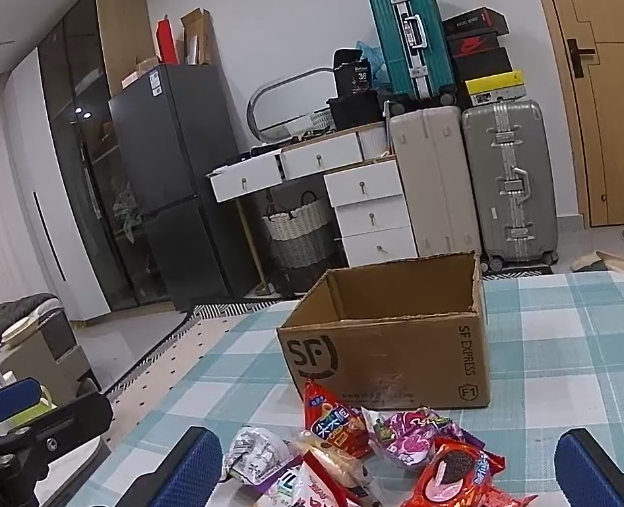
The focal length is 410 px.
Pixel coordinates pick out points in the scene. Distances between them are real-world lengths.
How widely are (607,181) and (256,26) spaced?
88.40 inches

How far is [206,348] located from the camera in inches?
73.53

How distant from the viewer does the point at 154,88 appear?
209.3cm

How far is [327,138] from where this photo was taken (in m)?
1.864

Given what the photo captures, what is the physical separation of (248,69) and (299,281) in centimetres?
138.4

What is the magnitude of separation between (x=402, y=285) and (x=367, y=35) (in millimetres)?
2005

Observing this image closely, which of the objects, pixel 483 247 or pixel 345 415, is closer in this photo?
pixel 345 415

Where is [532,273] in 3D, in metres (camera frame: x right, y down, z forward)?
(0.929, 0.064, 1.538)

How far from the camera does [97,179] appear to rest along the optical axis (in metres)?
2.638

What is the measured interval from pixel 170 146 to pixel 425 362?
218.0 centimetres

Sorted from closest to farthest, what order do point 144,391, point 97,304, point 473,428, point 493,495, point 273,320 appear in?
point 493,495 < point 473,428 < point 273,320 < point 144,391 < point 97,304

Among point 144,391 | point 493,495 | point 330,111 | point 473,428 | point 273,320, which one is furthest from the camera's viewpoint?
point 330,111

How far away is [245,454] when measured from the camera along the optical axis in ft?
1.055

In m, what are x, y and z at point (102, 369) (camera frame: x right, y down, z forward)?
(-1.280, 0.619, 2.120)

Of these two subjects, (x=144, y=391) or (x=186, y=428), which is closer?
(x=186, y=428)

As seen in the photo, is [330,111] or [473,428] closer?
[473,428]

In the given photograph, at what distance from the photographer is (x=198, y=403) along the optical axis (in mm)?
512

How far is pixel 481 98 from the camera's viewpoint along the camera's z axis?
1.611 meters

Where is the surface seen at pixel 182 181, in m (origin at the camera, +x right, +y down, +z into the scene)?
(-0.749, -0.423, 2.225)

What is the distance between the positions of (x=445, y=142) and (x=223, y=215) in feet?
4.219

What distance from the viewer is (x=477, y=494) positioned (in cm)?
20.8

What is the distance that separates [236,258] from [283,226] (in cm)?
41.7

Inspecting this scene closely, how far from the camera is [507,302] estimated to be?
517 millimetres
